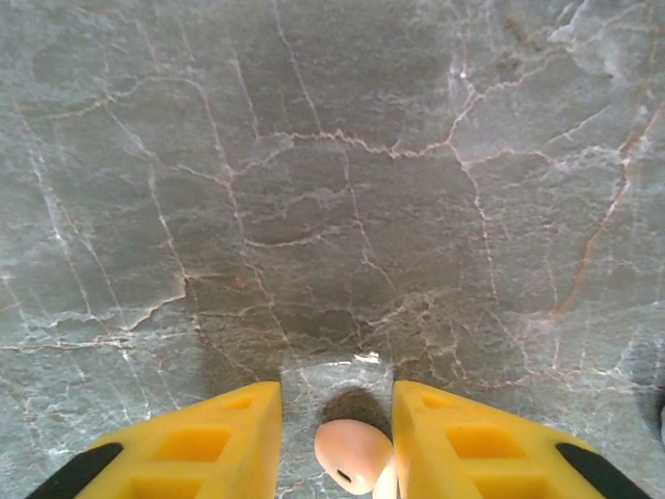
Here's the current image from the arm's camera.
Is point (604, 117) nearer than 1.7 inches to the camera or not? True or false?
Answer:
False.
Point (328, 286) is how far from the camera? Reply in plain English.
Answer:
It's roughly 3.2 inches from the lens.
What distance separates point (328, 286) from point (604, 117)? Reply in plain English.
Answer:
They're about 2.3 inches apart.
